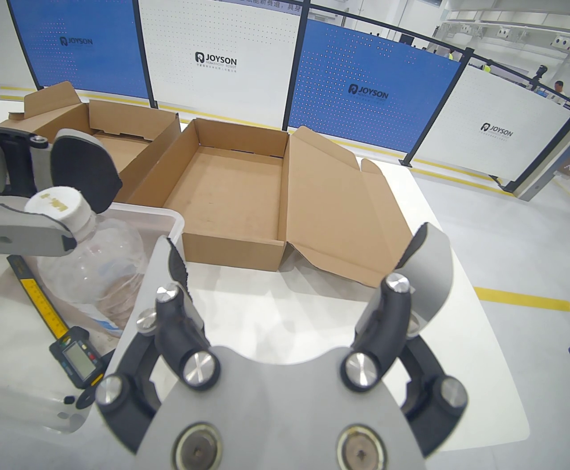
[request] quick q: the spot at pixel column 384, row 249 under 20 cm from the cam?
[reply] no
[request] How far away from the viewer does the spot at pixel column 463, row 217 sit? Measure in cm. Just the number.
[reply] 186.5
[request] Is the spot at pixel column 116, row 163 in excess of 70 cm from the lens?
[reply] no
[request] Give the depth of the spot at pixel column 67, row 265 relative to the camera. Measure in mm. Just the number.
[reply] 132
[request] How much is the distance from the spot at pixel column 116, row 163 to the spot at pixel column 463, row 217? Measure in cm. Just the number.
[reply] 243.7
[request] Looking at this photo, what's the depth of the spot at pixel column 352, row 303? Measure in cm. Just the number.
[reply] 30.2
